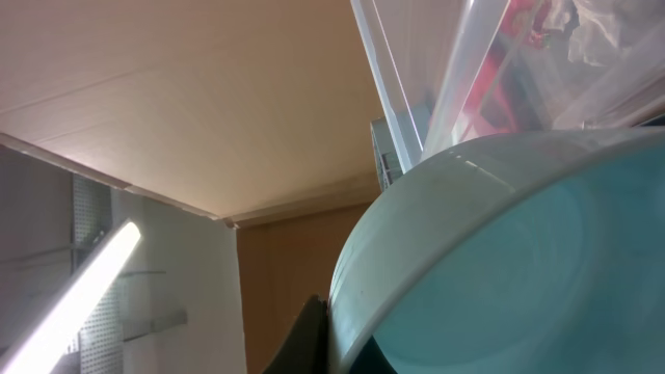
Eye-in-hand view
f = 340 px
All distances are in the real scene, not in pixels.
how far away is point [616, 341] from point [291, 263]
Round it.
Roughly 1.18 m

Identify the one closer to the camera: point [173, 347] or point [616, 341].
Point [616, 341]

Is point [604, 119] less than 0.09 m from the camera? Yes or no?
No

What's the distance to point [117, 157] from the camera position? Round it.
Roughly 0.74 m

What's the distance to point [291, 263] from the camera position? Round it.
Roughly 1.25 m

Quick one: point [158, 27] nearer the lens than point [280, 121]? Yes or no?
Yes

